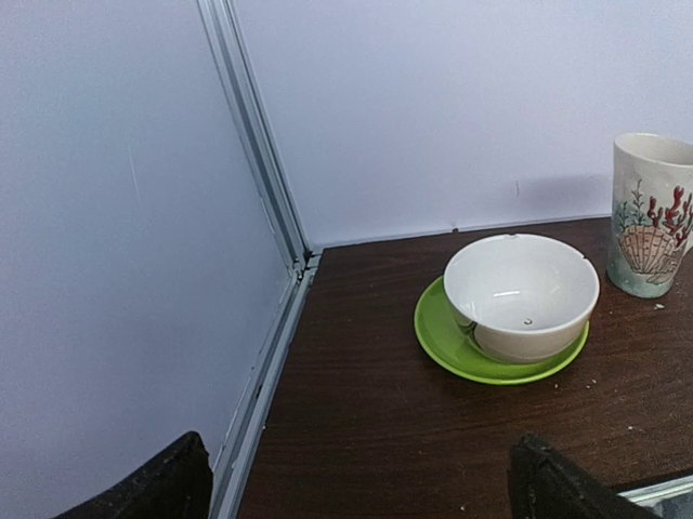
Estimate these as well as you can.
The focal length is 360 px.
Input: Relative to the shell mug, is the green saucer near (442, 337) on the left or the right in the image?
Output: left
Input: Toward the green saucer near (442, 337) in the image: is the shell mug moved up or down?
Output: down
